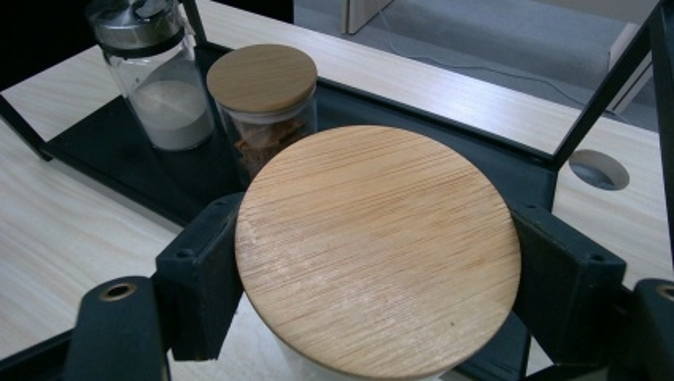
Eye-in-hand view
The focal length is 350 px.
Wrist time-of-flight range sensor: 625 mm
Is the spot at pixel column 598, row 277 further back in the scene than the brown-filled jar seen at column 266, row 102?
no

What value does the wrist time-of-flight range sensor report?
The wrist time-of-flight range sensor reports 625 mm.

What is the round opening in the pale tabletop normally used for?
Such an opening is normally used for passing cables through the tabletop.

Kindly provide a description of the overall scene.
A robotic gripper with black fingers is positioned around a container with a round wooden lid. Behind it, a glass jar with brown contents and another holding a pale powder stand on a black rack. The rack rests on a light wood-grained surface, with a grey floor visible beyond.

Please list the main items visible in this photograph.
Lidded containers, a black rack, gripper fingers and a pale tabletop.

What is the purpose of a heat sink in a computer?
A heat sink draws heat away from components such as the processor to keep them from overheating.

